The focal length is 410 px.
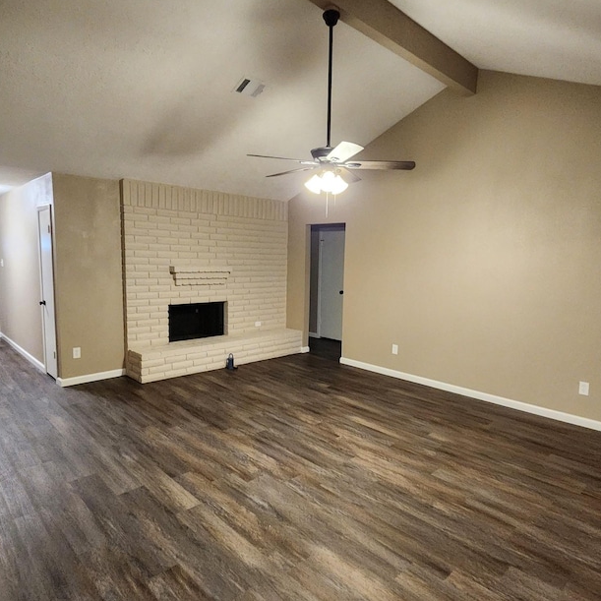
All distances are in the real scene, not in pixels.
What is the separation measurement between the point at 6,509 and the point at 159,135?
3264mm

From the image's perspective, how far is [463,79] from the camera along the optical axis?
3900 mm

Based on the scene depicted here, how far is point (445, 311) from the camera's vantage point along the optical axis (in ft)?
15.1

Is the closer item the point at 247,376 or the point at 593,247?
the point at 593,247

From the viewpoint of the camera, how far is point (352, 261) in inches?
216

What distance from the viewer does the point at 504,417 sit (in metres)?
3.88

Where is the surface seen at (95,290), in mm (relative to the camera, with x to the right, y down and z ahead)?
(-2331, -111, 4688)

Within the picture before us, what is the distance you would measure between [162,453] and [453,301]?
130 inches

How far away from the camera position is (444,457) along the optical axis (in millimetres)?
3075

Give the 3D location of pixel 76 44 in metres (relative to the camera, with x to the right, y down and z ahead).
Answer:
(-1.51, -1.72, 2.79)

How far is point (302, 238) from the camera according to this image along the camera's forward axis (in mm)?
6189

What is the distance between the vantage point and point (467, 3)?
2.66 m

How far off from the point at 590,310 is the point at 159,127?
425 centimetres

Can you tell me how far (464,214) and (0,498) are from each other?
180 inches

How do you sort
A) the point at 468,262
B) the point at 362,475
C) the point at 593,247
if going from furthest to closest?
the point at 468,262
the point at 593,247
the point at 362,475

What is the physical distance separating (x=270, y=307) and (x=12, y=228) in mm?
3843

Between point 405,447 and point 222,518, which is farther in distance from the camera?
point 405,447

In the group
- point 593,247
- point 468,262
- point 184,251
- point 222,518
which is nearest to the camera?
point 222,518

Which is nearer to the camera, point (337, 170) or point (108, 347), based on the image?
point (337, 170)

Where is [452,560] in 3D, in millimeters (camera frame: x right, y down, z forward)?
(759, 1294, 2031)

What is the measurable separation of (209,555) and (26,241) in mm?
4968

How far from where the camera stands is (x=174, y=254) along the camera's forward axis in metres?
5.20

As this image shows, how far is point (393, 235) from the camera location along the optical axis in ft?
16.5
